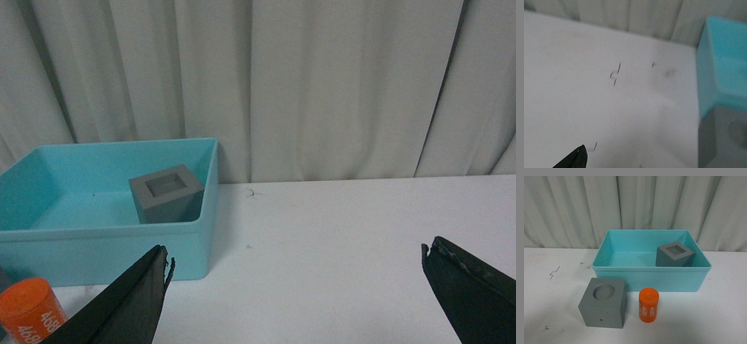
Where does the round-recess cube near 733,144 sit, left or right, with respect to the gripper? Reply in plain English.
For alignment with the round-recess cube near 733,144, the direction of travel is right.
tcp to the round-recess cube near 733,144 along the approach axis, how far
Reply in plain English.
The fingertips would draw even with the round-recess cube near 733,144 after a forward move of 15.1 centimetres.
